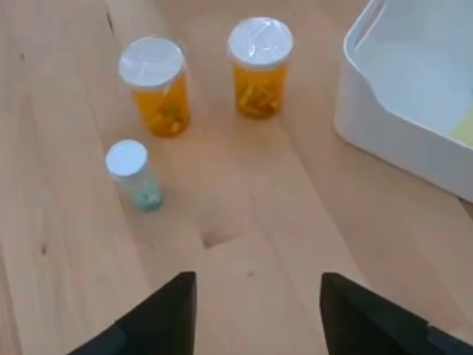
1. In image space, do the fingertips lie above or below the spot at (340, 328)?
In the photo, the fingertips are above the spot at (340, 328).
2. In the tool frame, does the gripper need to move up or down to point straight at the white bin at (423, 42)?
For pointing at the white bin at (423, 42), the required vertical shift in gripper coordinates is up.
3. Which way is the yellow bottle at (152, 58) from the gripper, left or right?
Left!
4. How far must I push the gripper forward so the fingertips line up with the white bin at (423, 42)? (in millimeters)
Something like 284 millimeters.
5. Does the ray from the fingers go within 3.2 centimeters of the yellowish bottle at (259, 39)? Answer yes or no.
No.
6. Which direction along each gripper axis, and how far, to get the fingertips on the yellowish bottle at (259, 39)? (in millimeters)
You'd move 12 millimeters to the right, 76 millimeters up and 210 millimeters forward.
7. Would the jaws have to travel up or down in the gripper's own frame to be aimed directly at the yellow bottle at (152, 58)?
For pointing at the yellow bottle at (152, 58), the required vertical shift in the gripper's own frame is up.
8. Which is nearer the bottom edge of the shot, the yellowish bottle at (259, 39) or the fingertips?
The fingertips are closer to the bottom edge than the yellowish bottle at (259, 39).
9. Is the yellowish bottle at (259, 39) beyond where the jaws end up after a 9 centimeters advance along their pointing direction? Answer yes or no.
Yes.
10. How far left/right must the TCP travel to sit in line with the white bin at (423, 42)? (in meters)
0.162 meters to the right or so.
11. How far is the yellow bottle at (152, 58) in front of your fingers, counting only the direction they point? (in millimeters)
Roughly 202 millimeters ahead of the tips.
